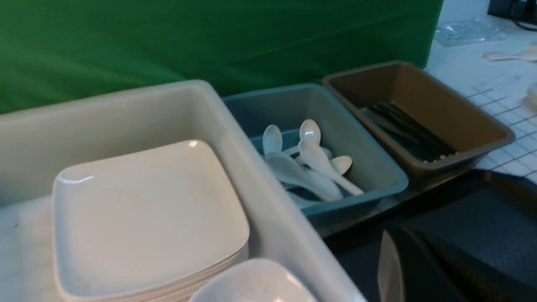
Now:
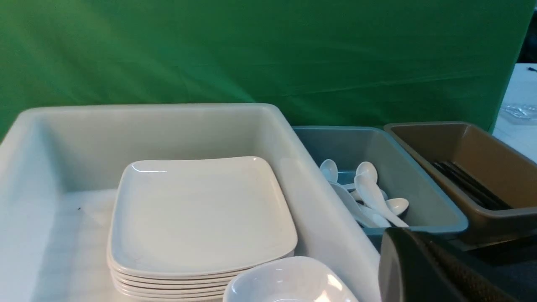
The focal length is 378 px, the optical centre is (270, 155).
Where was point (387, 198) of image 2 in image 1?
[331, 156]
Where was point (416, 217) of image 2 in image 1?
[360, 172]
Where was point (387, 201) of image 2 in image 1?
[331, 161]
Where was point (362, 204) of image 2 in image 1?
[308, 168]
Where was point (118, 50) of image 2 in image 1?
[12, 51]
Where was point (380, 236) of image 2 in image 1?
[327, 211]
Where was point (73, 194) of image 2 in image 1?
[5, 210]
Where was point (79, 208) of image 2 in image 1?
[16, 224]
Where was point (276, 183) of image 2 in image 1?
[220, 169]
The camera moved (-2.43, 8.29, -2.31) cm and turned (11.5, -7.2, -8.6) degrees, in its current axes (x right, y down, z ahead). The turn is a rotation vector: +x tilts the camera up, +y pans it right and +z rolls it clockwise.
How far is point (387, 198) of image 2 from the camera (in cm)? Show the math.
Match in image 1: (331, 156)
Lens distortion: small
With the camera's turn undone = (331, 156) rotated by (-11.5, 7.2, 8.6) degrees = (376, 247)
Disparity in y = 247 - 198 = 49 px
Pixels from centre = 247 - 155 = 92 px
Depth = (focal length * move down - pixels from centre * move ahead) / disparity = (378 * 8.29 - 92 * (-2.31)) / 49 = (3133.62 - (-212.52)) / 49 = 3346.14 / 49 = 68.3 cm
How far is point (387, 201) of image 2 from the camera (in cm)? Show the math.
Match in image 1: (331, 161)
Lens distortion: small
With the camera's turn undone = (331, 161) rotated by (-11.5, 7.2, 8.6) degrees = (376, 253)
Disparity in y = 253 - 201 = 52 px
Pixels from centre = 253 - 155 = 98 px
Depth = (focal length * move down - pixels from centre * move ahead) / disparity = (378 * 8.29 - 98 * (-2.31)) / 52 = (3133.62 - (-226.38)) / 52 = 3360 / 52 = 64.6 cm
